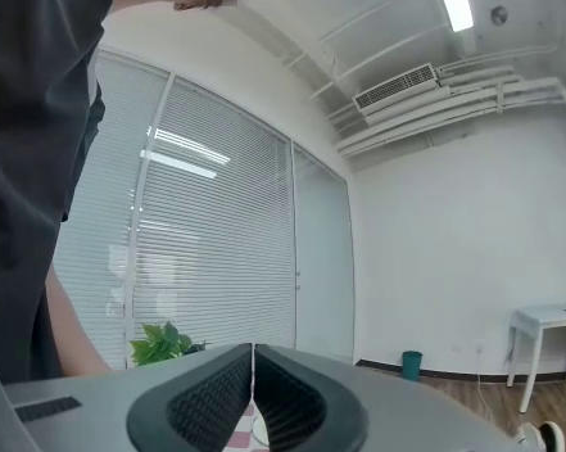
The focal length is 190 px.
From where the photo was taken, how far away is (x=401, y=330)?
6.014ft

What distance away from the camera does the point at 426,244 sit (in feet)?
6.227

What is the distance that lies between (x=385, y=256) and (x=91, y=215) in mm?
2562

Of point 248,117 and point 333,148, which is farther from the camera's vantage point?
point 333,148

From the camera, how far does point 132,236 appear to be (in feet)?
2.268

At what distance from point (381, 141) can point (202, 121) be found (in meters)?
2.025

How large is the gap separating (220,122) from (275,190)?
610mm

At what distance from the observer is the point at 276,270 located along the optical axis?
1288 millimetres

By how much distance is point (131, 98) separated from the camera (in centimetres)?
78.9

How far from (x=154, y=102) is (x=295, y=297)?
1561 mm

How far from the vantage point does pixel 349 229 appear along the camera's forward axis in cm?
228.1

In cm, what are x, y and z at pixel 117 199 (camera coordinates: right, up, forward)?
(-71.3, 13.9, 67.8)

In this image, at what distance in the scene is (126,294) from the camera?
2.024ft

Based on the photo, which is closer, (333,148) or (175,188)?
(175,188)

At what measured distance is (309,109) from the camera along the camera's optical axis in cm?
213.6

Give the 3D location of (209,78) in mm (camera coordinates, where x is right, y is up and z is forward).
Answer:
(-474, 1045, 1160)

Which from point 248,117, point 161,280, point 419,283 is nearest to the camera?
point 161,280

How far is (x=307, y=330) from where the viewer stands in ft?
4.547

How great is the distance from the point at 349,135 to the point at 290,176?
150.1cm

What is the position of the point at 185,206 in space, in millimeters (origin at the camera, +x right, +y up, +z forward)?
(-493, 112, 921)

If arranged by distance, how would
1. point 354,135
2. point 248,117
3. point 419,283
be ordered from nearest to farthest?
point 248,117, point 419,283, point 354,135

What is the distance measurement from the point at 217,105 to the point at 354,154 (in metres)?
1.941

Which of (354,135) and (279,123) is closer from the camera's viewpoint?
(279,123)
